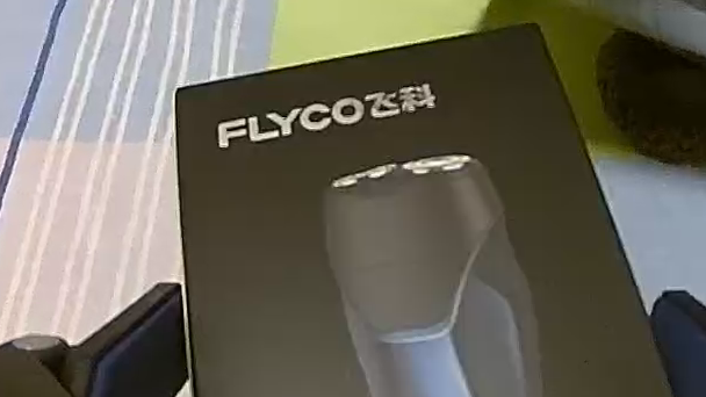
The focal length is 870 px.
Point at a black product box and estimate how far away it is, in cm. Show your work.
Position in the image: (420, 329)
Opposite edges: (190, 359), (632, 279)
Size in pixels = sqrt((632 - 190)^2 + (359 - 279)^2) = 449 px
Real size ≈ 7.4 cm
Distance from the camera = focal length * real size / size in pixels = 870 * 7.4 / 449 = 14.3 cm
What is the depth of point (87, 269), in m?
0.198
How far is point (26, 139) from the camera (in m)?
0.223
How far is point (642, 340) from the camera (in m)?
0.132
